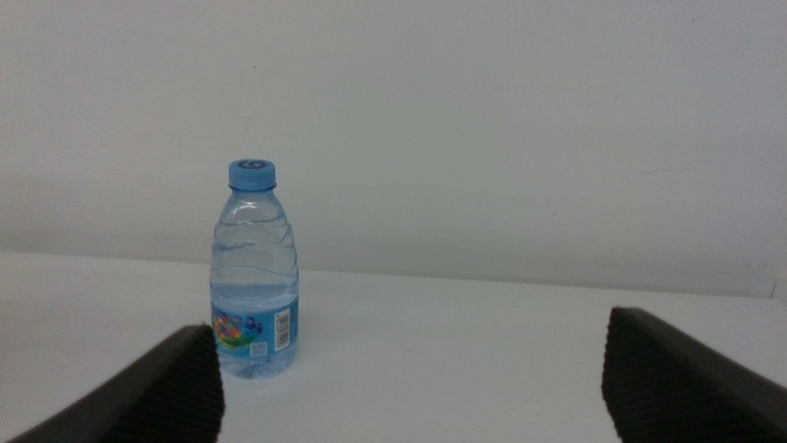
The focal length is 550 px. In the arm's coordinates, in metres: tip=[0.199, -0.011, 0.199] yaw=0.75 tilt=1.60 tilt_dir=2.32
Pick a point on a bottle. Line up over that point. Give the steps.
Bottle: pixel (252, 254)
Spot straight below the gripper: below the image
Offset right in the image ≈ -0.103 m
Offset up in the image ≈ 0.284 m
Image right, in the arm's axes = (cos(yaw), sin(yaw)) = (cos(0.75), sin(0.75)) = (0.732, 0.682)
Image up, in the arm's axes = (-sin(yaw), cos(yaw)) = (-0.682, 0.732)
Move = offset right × image right + offset up × image up = -0.103 × (0.732, 0.682) + 0.284 × (-0.682, 0.732) = (-0.269, 0.138) m
Target = tip + move = (0.199, -0.011) + (-0.269, 0.138) = (-0.070, 0.127) m
Length of the move = √((-0.269)² + 0.138²) = 0.302 m
Lined up before moving (within 0.02 m)? 0.302 ≥ 0.02, so no
